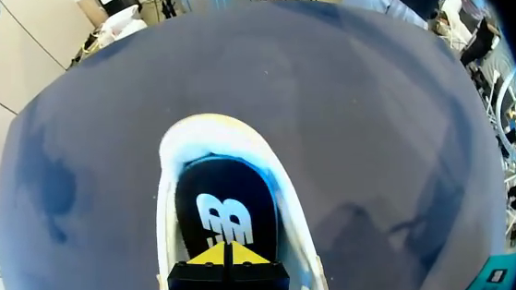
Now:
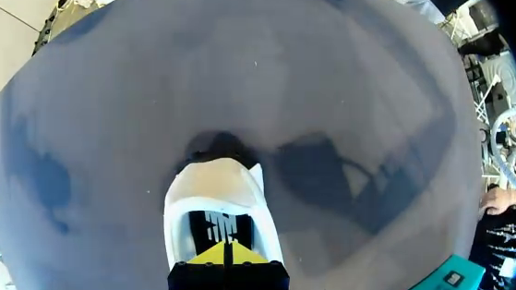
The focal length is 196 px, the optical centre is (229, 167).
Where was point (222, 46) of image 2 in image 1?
[235, 64]
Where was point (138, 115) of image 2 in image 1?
[151, 126]
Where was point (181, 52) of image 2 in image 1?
[196, 70]
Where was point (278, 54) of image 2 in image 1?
[287, 68]
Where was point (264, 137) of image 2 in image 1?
[279, 142]
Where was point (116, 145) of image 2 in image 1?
[127, 154]
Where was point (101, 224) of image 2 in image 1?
[99, 236]
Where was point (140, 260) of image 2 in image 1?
[136, 281]
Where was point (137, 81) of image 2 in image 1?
[153, 96]
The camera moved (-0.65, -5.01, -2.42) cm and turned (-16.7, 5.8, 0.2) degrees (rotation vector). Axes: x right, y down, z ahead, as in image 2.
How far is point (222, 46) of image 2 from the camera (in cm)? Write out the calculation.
In image 1: (235, 64)
Lens distortion: too large to triangulate
Depth by eye: about 21.3 cm
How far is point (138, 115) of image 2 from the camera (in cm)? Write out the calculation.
In image 1: (151, 126)
Lens distortion: too large to triangulate
Depth by eye: about 22.0 cm
